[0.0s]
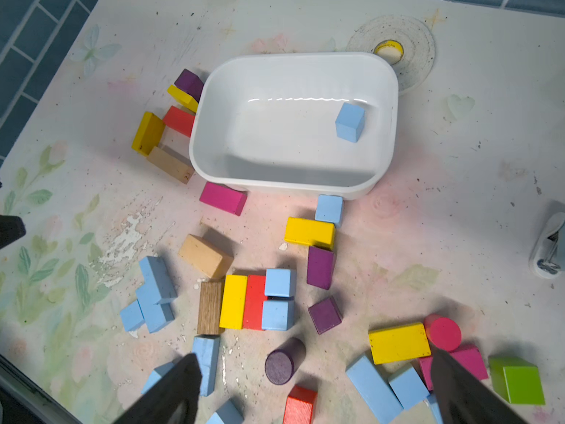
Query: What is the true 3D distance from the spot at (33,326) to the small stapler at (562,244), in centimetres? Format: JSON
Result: {"answer_cm": 68.8}
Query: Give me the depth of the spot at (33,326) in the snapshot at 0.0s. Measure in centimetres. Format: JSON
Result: {"answer_cm": 40.8}
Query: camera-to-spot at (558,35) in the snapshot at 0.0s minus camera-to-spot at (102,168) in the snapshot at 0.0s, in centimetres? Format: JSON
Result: {"answer_cm": -15.8}
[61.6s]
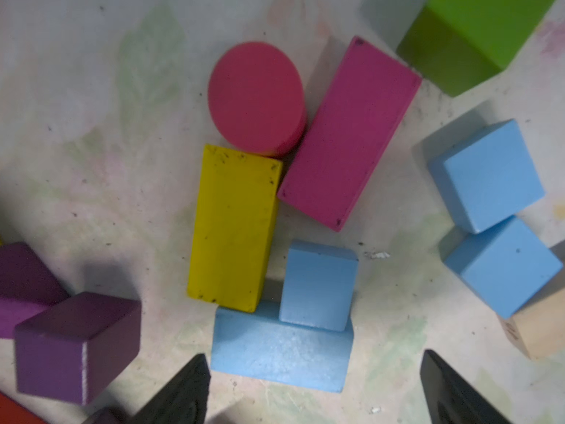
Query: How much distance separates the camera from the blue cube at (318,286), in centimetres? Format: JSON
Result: {"answer_cm": 9.9}
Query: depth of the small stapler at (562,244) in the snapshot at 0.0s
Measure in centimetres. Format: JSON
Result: {"answer_cm": 21.0}
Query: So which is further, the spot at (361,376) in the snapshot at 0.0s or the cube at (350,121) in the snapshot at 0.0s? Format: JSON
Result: {"answer": "cube at (350,121) in the snapshot at 0.0s"}
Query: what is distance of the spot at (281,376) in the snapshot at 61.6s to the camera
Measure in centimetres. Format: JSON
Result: {"answer_cm": 10.6}
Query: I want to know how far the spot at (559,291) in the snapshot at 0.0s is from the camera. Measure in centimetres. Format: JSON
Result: {"answer_cm": 22.7}
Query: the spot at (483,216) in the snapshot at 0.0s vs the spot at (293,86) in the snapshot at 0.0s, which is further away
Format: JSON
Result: {"answer": "spot at (293,86) in the snapshot at 0.0s"}
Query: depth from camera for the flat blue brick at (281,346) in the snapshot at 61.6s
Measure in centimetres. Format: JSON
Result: {"answer_cm": 10.4}
